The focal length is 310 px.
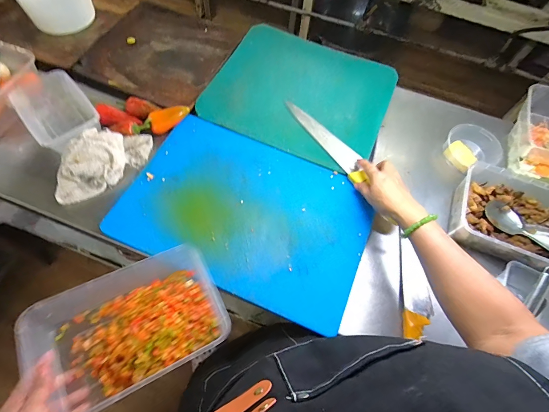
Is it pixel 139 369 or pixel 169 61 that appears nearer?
pixel 139 369

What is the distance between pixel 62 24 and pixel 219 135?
510mm

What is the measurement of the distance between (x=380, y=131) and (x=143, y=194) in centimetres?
52.1

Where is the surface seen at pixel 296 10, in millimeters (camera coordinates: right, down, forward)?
(121, -1075, 1719)

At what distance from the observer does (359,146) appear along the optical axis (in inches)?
26.13

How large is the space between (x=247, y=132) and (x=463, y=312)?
49.6 centimetres

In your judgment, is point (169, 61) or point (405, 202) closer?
point (405, 202)

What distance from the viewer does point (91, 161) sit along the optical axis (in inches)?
22.84

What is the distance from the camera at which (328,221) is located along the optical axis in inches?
23.24

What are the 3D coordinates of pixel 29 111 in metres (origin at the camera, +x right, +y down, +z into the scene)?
(-0.495, -0.192, 0.633)

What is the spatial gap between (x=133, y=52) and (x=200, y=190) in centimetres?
44.0

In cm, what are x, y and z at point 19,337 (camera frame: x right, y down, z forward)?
(-30.3, 15.6, 37.3)

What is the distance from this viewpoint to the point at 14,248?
1207 mm

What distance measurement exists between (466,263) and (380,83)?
470 millimetres

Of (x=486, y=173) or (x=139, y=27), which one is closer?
(x=486, y=173)

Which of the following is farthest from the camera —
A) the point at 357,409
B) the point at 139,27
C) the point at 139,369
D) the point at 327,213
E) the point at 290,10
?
the point at 290,10

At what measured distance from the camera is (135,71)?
736 millimetres

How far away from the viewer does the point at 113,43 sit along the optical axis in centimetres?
78.2

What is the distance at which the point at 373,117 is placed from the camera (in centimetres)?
69.0

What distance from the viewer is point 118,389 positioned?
39.9cm

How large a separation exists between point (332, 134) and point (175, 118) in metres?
0.34

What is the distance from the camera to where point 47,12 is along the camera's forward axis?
2.437 feet

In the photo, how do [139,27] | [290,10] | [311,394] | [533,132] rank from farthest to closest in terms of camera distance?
[290,10], [139,27], [533,132], [311,394]
